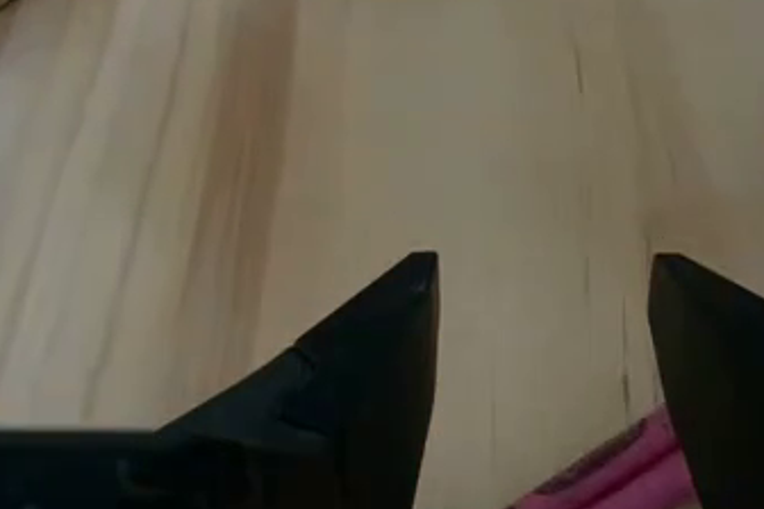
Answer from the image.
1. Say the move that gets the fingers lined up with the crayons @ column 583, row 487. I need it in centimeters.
1.1 cm to the right, 6.5 cm down
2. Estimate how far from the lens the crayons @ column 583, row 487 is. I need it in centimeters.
15.9 cm
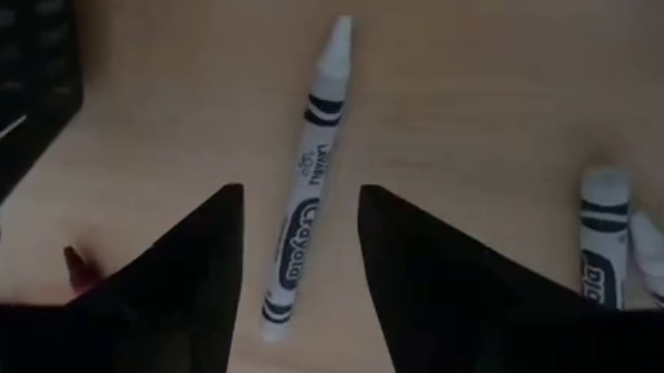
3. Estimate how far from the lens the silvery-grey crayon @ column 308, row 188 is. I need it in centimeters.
12.4 cm
